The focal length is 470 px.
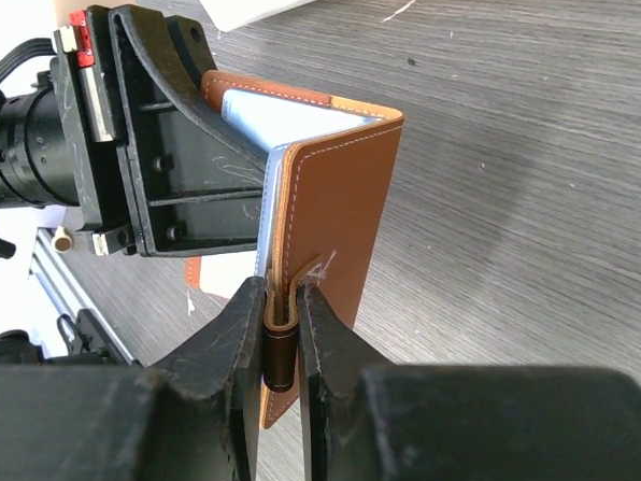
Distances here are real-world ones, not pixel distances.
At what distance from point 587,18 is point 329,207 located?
0.167 m

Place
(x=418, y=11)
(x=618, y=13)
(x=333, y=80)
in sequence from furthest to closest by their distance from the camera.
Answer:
(x=333, y=80) > (x=418, y=11) > (x=618, y=13)

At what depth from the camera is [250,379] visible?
0.298 feet

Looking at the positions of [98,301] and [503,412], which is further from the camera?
[98,301]

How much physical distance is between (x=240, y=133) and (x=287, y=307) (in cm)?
8.8

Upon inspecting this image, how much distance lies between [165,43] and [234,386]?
0.158 m

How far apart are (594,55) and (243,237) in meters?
0.181

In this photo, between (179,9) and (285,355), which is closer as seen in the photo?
(285,355)

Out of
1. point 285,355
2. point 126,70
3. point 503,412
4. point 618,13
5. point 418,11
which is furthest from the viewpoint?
point 418,11

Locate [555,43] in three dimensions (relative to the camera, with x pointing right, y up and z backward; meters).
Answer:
(0.114, 0.096, -0.231)

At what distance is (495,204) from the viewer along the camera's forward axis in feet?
0.811

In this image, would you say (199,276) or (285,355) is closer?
(285,355)

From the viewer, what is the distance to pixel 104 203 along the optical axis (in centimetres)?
18.4

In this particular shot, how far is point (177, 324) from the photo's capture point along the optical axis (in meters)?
0.432

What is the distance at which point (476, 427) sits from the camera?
0.107 feet

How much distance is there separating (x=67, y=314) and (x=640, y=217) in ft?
1.992

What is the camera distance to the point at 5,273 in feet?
2.241

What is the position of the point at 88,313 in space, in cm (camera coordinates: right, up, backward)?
(-28.3, -8.9, -54.7)

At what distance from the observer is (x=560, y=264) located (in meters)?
0.227

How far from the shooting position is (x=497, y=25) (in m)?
0.249

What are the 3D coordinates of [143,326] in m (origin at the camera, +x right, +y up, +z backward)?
(-0.185, -0.089, -0.472)

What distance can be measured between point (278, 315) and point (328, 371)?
0.058 metres

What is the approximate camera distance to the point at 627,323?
0.209m
